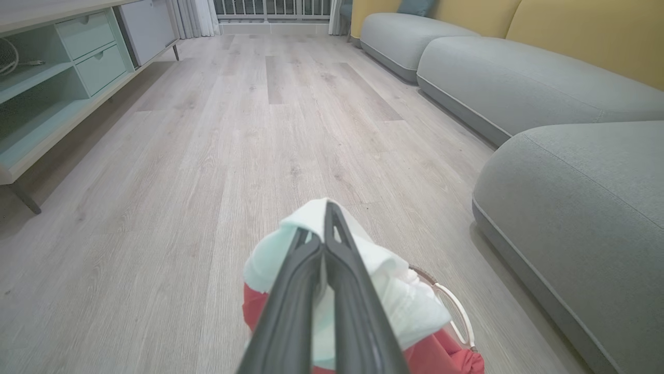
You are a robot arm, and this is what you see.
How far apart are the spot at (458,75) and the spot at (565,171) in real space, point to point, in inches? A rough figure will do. 41
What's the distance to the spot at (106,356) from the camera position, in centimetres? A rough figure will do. 51
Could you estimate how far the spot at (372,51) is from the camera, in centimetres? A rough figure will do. 246
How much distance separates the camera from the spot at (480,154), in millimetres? 1172
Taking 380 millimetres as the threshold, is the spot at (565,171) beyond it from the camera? Yes.
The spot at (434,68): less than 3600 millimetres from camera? Yes.
